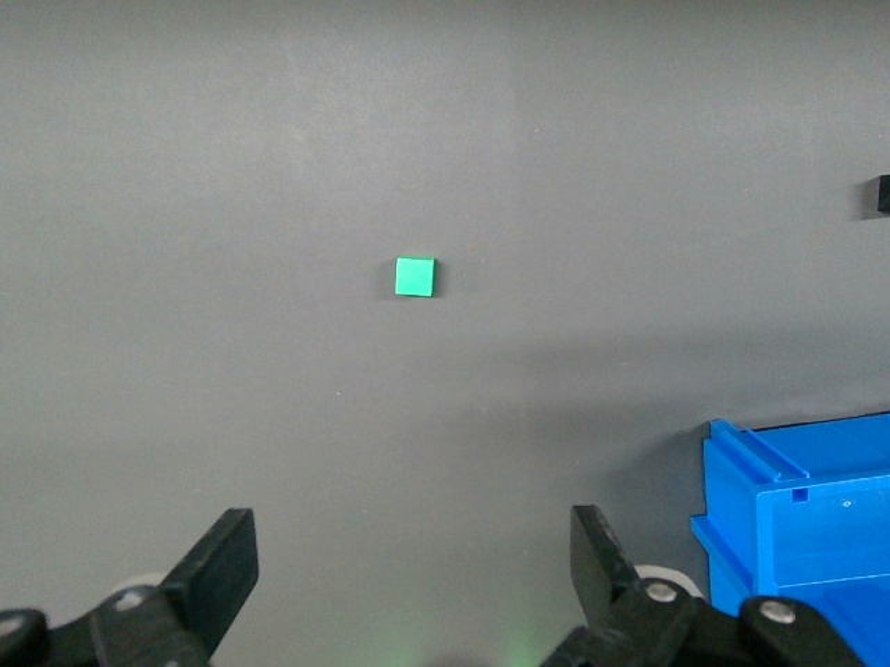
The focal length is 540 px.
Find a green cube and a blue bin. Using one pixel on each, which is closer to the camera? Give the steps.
Green cube: at (416, 278), depth ≈ 52.9 cm
Blue bin: at (791, 488), depth ≈ 44.5 cm
Depths: 44.5 < 52.9
Answer: blue bin
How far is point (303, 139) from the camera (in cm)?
52.8
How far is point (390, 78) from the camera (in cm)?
51.3
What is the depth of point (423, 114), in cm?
52.0
